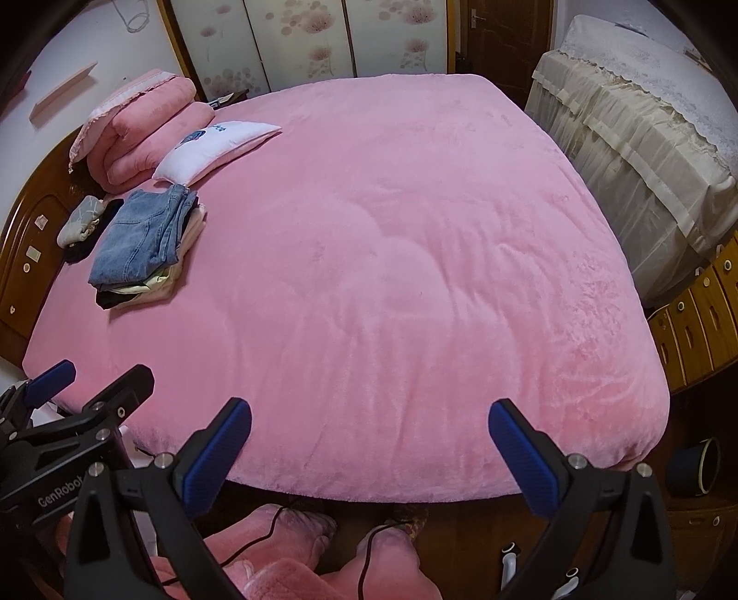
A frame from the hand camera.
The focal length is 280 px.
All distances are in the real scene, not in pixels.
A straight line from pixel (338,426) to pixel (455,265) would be 13.2in long.
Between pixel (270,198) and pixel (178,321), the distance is 14.3in.
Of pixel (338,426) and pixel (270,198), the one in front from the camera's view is pixel (338,426).
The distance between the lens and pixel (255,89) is 61.4in.
